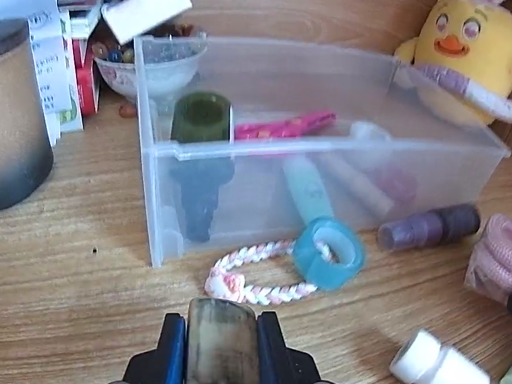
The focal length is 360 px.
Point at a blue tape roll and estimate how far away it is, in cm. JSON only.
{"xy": [319, 272], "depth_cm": 18.4}
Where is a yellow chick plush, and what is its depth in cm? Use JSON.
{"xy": [467, 48], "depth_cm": 28.9}
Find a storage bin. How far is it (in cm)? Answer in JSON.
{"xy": [425, 152], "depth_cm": 17.6}
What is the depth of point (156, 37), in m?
0.286
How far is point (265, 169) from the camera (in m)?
0.161
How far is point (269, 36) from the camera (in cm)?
36.6
